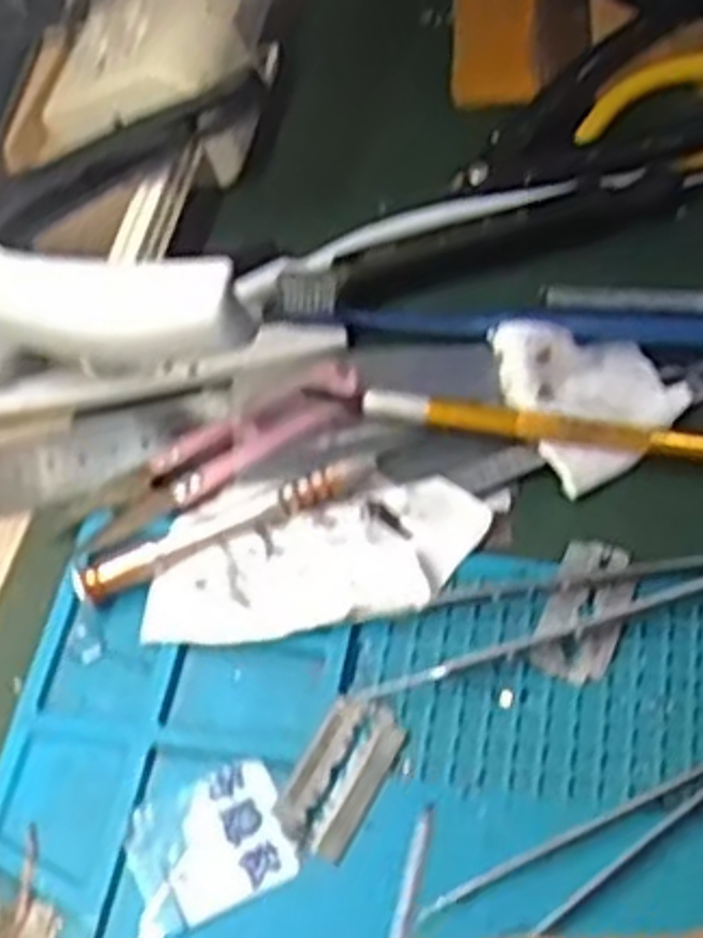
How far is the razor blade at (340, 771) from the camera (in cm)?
33.5
